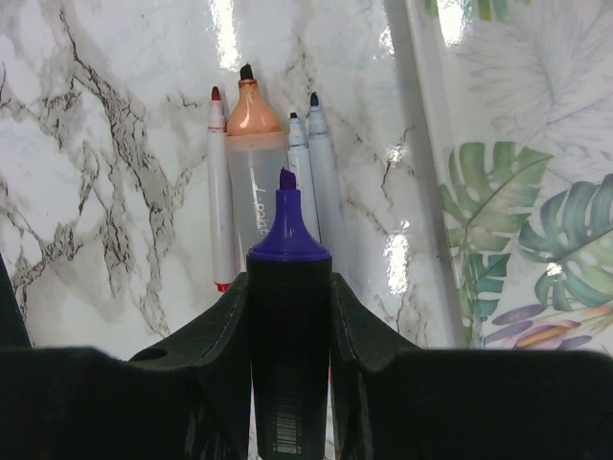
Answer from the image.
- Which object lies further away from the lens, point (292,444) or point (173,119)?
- Point (173,119).
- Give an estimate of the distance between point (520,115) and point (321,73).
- 77 millimetres.
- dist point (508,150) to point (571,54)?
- 37 millimetres.
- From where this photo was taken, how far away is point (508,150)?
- 144 millimetres.
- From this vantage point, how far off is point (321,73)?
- 147 millimetres.
